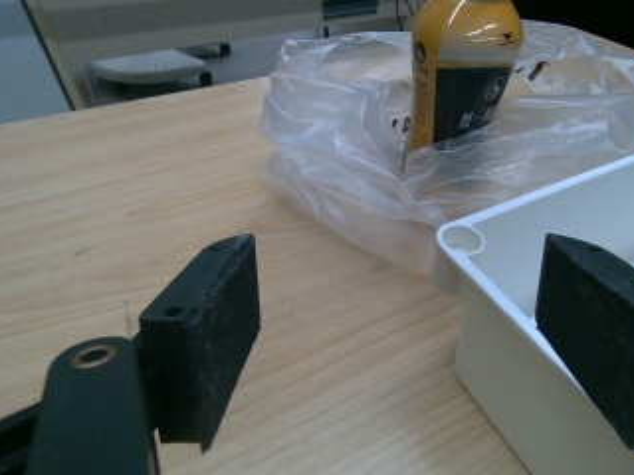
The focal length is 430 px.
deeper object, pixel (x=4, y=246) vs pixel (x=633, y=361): pixel (x=4, y=246)
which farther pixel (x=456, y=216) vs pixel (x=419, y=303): pixel (x=419, y=303)
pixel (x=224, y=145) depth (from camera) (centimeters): 37.4
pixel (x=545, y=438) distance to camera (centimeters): 15.2
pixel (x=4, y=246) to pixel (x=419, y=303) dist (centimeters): 26.3
